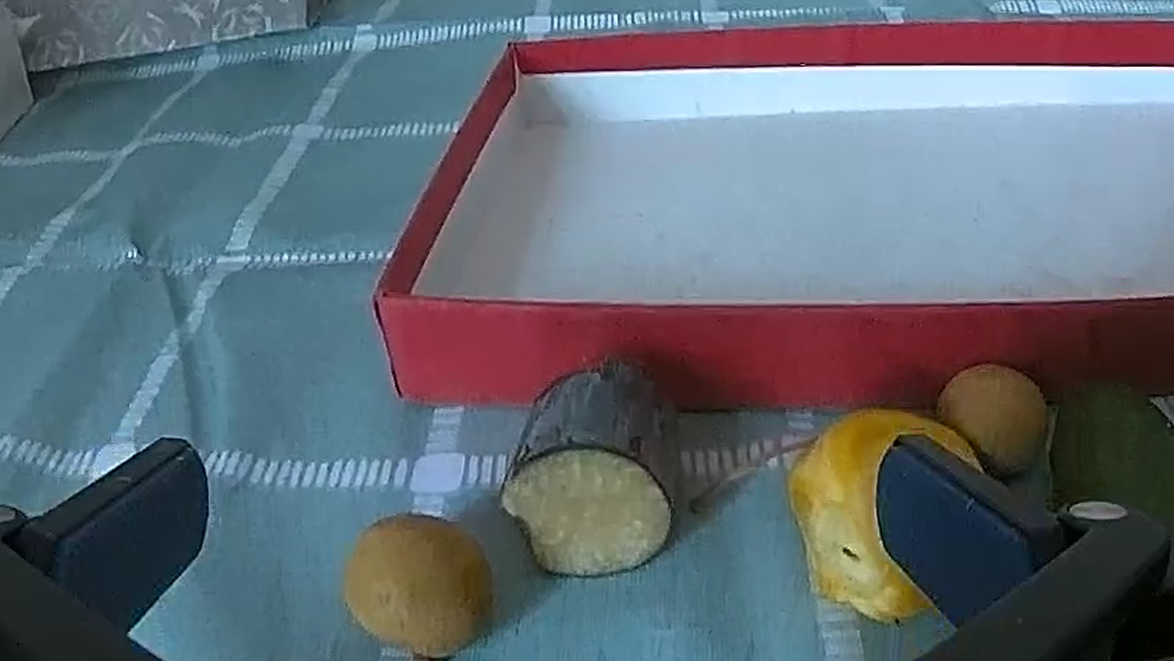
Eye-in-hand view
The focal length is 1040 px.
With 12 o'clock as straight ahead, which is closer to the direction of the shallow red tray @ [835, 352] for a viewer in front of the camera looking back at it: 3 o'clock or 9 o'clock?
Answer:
9 o'clock
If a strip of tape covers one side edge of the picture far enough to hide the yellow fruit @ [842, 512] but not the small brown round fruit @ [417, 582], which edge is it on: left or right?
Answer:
right
